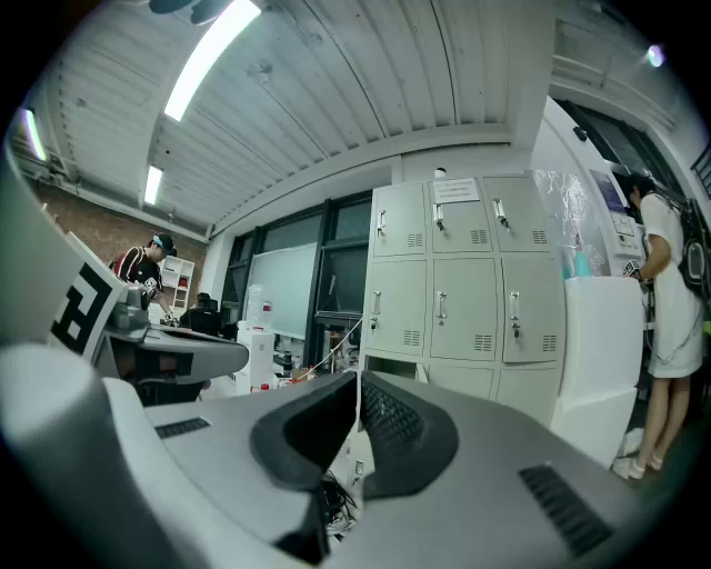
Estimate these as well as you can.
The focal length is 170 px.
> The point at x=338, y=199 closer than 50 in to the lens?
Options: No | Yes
No
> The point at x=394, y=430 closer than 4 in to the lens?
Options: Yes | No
Yes
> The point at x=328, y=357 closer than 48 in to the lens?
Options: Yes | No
No
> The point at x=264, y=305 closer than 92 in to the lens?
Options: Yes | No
Yes
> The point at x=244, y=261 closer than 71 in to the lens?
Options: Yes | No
No
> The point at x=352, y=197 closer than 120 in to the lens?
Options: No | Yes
Yes
